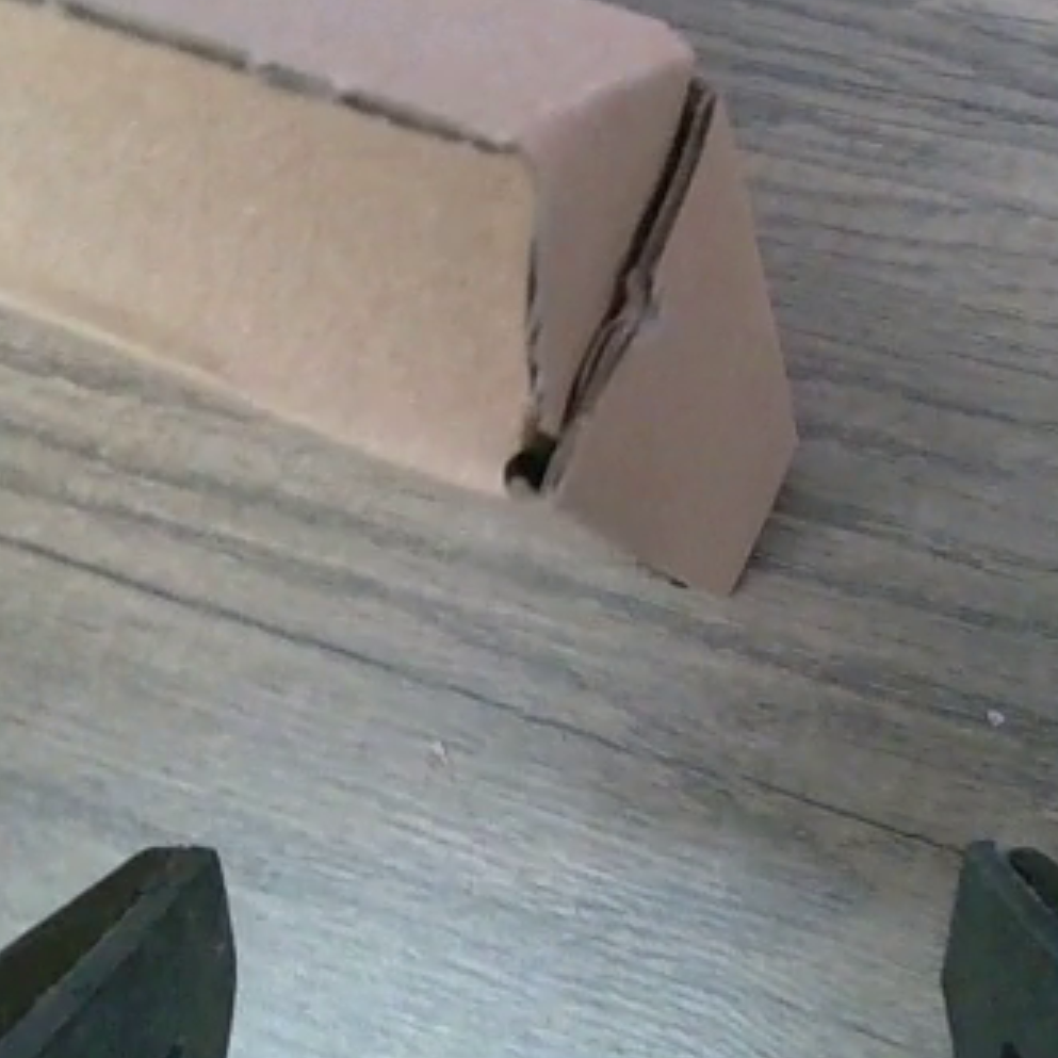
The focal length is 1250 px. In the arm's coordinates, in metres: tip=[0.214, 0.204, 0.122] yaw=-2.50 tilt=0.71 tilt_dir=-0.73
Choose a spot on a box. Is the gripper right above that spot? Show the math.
Box: at (394, 193)
Going straight down, the gripper lands at: (703, 858)
Error right in the image ≈ -0.002 m
Error up in the image ≈ 0.040 m
Image right, in the arm's axes = (cos(yaw), sin(yaw)) = (cos(-2.50), sin(-2.50)) = (-0.801, -0.598)
Image up, in the arm's axes = (-sin(yaw), cos(yaw)) = (0.598, -0.801)
Move = error right * image right + error up * image up = -0.002 * (-0.801, -0.598) + 0.040 * (0.598, -0.801) = (0.026, -0.031) m
Target = tip + move = (0.214, 0.204) + (0.026, -0.031) = (0.240, 0.173) m
Distance to move = sqrt(0.026^2 + (-0.031)^2) = 0.040 m
Lined up (within 0.02 m)? 0.040 >= 0.02, so no
